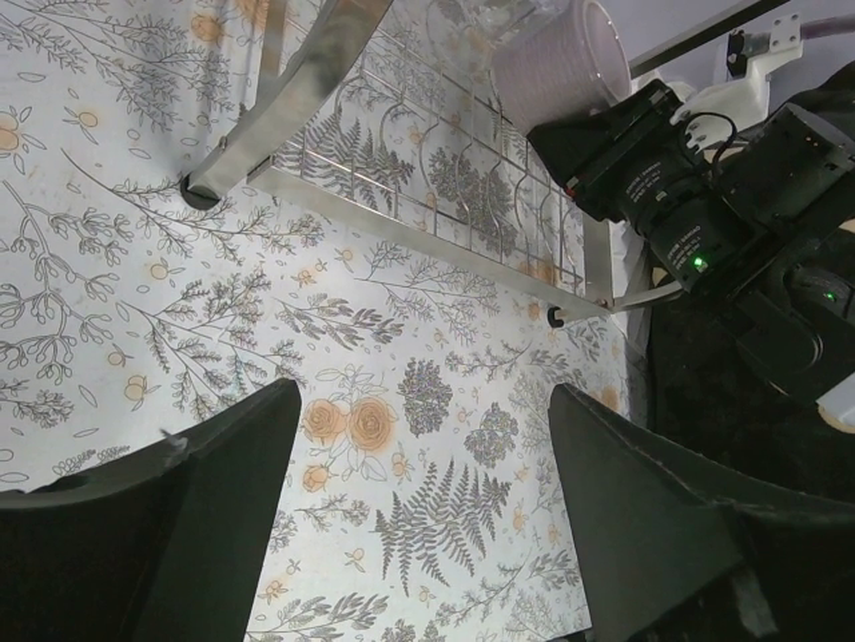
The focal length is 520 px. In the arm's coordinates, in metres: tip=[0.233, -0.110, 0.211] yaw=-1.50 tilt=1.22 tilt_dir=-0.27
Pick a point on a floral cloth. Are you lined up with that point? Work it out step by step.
Floral cloth: pixel (150, 310)
Where the gripper would land if it went straight down: (180, 414)
Gap right in the picture ≈ -0.022 m
Gap up in the picture ≈ 0.057 m
Picture right, in the arm's axes = (cos(yaw), sin(yaw)) = (cos(-1.50), sin(-1.50)) = (0.071, -0.997)
Picture up, in the arm's axes = (-sin(yaw), cos(yaw)) = (0.997, 0.071)
Move = gap right × picture right + gap up × picture up = -0.022 × (0.071, -0.997) + 0.057 × (0.997, 0.071) = (0.055, 0.026) m
Target = tip + move = (0.233, -0.110) + (0.055, 0.026) = (0.288, -0.084) m
Distance to move = √(0.055² + 0.026²) = 0.061 m
Lined up (within 0.02 m)? 0.061 ≥ 0.02, so no
